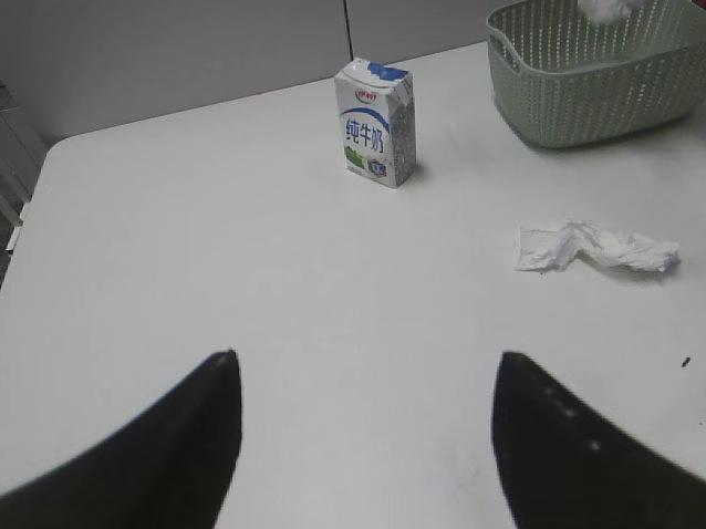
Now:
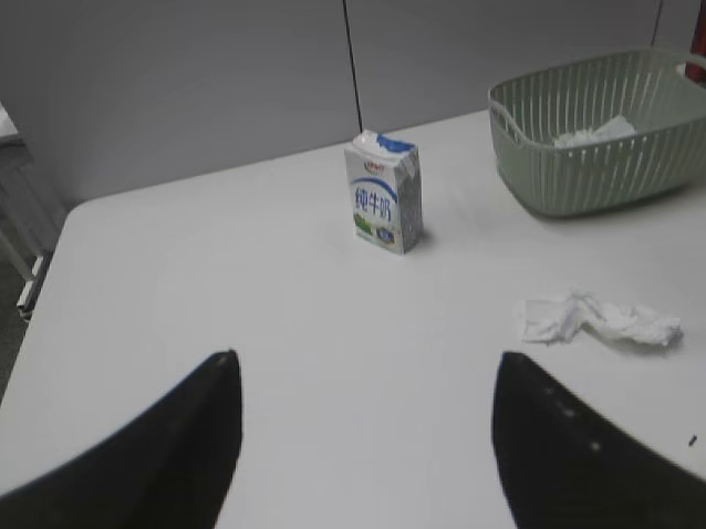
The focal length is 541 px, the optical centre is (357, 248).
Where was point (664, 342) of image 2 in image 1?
[661, 268]
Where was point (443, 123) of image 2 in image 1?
[438, 54]
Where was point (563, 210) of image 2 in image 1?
[562, 141]
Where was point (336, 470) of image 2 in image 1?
[329, 397]
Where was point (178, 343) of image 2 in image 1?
[167, 277]
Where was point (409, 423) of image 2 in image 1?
[402, 351]
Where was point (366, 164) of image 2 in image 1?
[357, 92]
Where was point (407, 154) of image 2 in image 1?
[400, 81]
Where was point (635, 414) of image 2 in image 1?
[629, 340]
